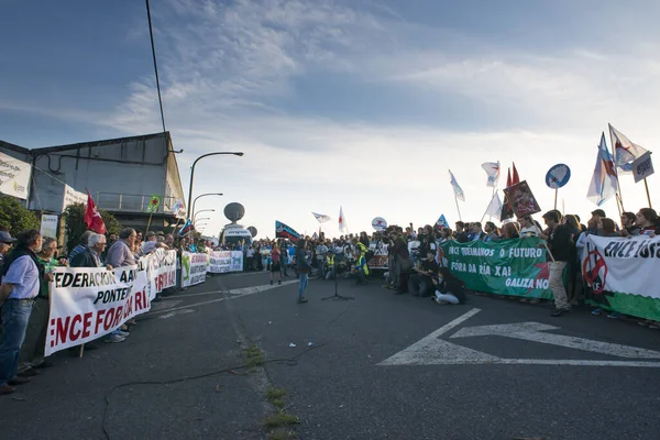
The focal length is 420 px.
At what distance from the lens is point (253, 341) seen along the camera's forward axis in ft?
21.6

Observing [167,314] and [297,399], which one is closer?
[297,399]

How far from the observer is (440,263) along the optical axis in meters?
13.6

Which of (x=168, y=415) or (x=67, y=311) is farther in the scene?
(x=67, y=311)

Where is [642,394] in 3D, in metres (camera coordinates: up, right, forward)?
(-1.61, 2.89, 3.85)

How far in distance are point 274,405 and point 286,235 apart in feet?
28.8

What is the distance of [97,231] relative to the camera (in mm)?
10250

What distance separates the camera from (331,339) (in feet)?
21.6

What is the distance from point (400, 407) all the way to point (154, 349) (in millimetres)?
4068

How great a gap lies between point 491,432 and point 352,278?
601 inches

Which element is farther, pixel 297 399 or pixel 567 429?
pixel 297 399

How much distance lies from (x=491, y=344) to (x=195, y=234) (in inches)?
1308

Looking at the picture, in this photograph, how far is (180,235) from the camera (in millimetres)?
17031

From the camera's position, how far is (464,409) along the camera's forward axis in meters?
3.61

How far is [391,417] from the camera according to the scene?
3494 mm

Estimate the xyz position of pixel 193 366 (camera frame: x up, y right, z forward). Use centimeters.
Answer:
(-183, -170, 518)

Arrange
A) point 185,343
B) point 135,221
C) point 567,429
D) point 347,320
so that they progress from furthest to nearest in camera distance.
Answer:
point 135,221
point 347,320
point 185,343
point 567,429

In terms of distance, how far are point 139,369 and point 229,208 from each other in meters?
41.1

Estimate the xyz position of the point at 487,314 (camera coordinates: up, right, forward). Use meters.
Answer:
(-1.92, 3.22, 8.49)

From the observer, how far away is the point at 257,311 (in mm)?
9547

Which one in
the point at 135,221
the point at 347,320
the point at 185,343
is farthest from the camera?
the point at 135,221

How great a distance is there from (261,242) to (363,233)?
16.4m

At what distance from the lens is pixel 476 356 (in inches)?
209
